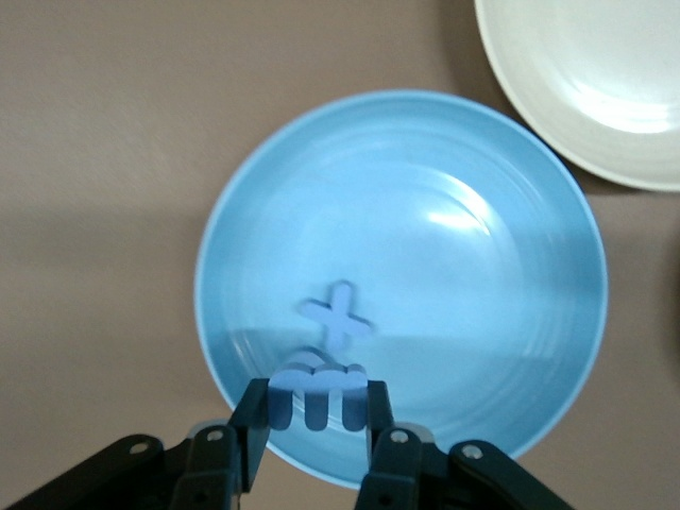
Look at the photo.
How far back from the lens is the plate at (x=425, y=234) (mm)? Approx. 215 mm
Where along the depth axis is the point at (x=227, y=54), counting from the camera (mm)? Approx. 210 mm
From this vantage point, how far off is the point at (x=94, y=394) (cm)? Approx. 23.5 cm
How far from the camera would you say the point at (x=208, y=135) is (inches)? Approx. 8.5 in
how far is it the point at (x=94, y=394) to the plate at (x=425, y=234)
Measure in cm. Approx. 20.8 cm
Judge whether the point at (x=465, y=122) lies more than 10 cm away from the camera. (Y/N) Y
